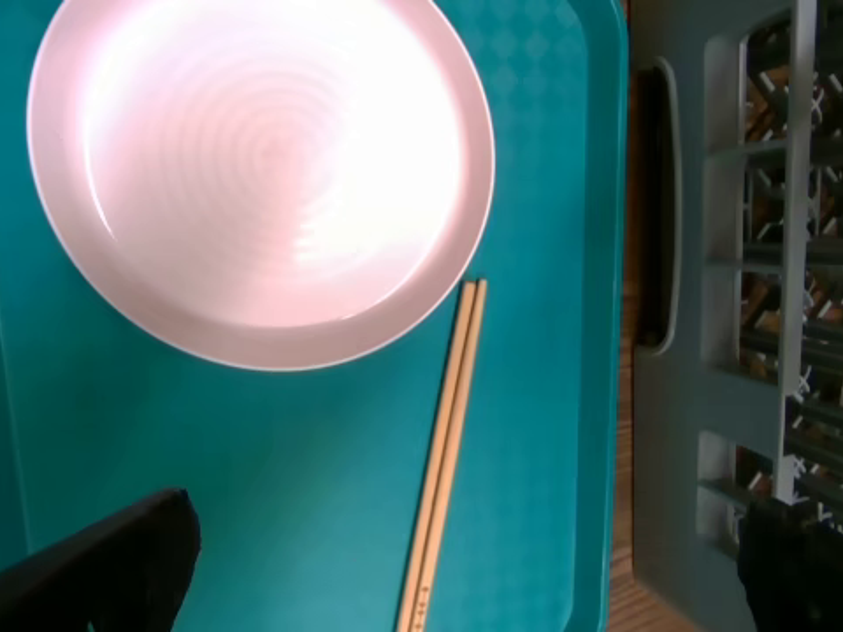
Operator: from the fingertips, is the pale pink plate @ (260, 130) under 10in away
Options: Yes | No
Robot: Yes
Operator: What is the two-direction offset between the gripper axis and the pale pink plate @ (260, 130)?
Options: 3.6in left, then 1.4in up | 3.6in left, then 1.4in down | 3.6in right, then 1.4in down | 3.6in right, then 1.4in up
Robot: 3.6in left, then 1.4in up
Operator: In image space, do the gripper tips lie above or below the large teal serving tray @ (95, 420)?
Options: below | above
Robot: below
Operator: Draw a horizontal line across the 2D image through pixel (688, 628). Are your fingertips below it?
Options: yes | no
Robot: no
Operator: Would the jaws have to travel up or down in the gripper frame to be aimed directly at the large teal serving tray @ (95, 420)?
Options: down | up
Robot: down
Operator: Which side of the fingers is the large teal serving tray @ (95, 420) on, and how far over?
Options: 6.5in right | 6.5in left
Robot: 6.5in left
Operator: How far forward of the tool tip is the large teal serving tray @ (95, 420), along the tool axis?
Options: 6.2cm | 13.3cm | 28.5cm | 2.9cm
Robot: 13.3cm
